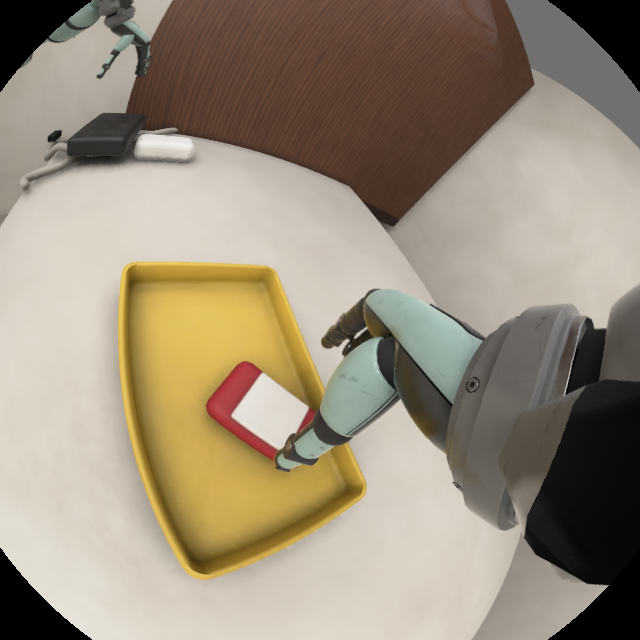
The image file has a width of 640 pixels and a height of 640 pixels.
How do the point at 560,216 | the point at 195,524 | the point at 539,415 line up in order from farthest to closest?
the point at 560,216
the point at 195,524
the point at 539,415

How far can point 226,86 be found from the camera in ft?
1.454

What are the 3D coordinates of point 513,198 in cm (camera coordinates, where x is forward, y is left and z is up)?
(89.4, -109.4, 68.7)

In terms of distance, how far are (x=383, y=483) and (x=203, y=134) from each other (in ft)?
3.451

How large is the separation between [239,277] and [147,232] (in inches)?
7.25

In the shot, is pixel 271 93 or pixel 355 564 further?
pixel 271 93

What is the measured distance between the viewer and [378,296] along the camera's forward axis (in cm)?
11.9

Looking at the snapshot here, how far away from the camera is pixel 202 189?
1.400 ft

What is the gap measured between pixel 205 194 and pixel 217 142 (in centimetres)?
41.3

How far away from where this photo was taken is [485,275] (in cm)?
110.5

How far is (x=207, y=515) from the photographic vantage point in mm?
154

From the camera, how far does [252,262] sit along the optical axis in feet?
1.283

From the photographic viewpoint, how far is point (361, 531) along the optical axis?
0.738ft

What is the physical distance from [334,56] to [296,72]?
150 mm

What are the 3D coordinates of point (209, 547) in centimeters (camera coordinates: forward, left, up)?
(13.3, 10.6, -21.8)

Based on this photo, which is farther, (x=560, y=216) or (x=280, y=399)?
(x=560, y=216)

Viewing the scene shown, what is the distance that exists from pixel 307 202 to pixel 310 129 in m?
0.386

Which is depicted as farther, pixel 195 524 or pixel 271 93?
pixel 271 93

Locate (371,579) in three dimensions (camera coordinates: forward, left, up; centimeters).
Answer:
(17.8, -7.1, -35.9)

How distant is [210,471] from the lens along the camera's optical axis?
0.184m

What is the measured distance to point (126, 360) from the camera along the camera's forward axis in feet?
0.550

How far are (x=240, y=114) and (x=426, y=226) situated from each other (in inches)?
49.64

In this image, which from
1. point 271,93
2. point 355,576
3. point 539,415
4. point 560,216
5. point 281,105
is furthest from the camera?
point 560,216
